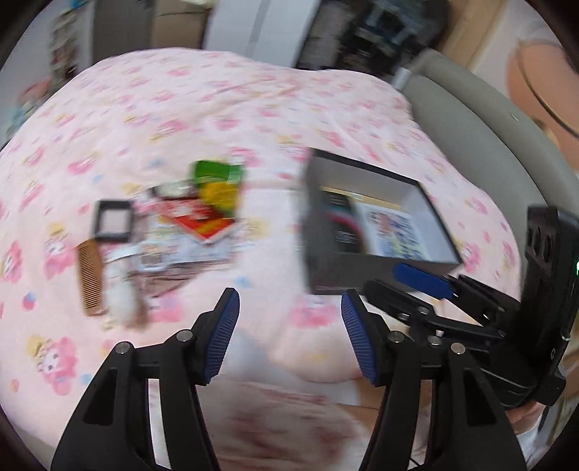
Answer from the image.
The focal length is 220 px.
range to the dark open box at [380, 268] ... 285 millimeters
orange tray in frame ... no
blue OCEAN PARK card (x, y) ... not in view
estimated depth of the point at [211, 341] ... 77 millimeters
